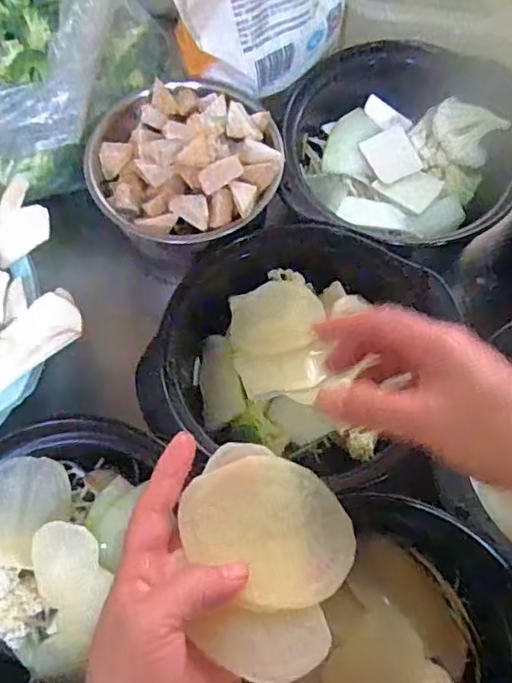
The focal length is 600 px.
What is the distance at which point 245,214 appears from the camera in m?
0.40

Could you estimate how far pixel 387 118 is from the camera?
1.673 feet

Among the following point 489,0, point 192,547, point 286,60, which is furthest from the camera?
point 489,0

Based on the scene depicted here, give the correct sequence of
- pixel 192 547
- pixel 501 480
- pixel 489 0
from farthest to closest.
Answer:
pixel 489 0 > pixel 192 547 > pixel 501 480

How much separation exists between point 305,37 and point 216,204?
144 mm

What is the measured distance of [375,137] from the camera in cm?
48.2

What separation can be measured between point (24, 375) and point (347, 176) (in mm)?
289

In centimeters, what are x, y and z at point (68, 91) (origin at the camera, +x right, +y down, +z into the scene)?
(-12.4, -16.6, 39.9)

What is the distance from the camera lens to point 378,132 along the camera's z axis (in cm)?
49.5

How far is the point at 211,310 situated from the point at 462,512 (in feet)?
0.70

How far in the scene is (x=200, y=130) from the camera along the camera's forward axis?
38.9 centimetres

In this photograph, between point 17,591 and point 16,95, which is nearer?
point 17,591

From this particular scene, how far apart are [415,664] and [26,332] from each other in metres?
0.30

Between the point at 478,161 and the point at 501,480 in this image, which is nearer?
the point at 501,480

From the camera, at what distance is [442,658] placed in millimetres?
362

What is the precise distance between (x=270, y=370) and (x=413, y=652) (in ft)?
0.62

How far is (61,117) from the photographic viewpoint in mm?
400

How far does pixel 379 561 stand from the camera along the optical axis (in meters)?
0.38

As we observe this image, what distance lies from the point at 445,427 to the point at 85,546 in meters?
0.24

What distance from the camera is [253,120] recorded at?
0.43 meters

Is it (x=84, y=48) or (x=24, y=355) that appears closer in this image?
(x=24, y=355)

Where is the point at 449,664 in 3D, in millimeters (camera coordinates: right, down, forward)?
(118, 196, 361)

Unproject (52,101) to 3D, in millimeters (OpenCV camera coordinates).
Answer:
(-133, -157, 394)
